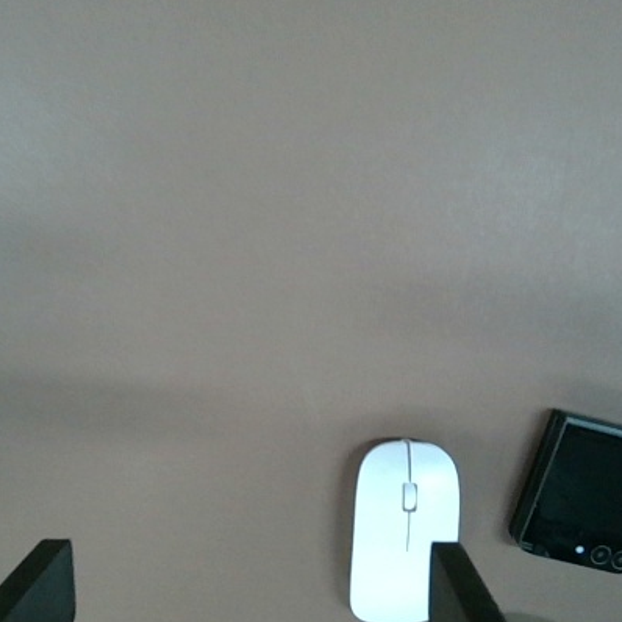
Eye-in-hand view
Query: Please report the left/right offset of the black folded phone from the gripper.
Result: Right by 18.4 cm
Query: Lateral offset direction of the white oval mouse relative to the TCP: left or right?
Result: Right
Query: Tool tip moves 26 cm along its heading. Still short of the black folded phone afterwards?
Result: No
